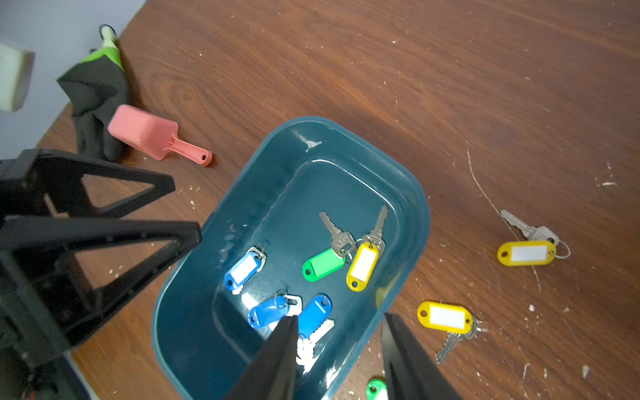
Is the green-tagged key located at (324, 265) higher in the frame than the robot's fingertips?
yes

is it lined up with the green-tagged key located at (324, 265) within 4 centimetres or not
no

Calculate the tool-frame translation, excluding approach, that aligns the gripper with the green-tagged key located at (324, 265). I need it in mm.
14 millimetres to the left and 79 millimetres down

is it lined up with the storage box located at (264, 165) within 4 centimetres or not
no

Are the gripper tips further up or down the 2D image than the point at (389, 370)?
up

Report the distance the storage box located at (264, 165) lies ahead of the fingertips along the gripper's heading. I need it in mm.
around 156 millimetres

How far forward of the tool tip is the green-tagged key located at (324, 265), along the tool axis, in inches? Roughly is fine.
around 5 inches

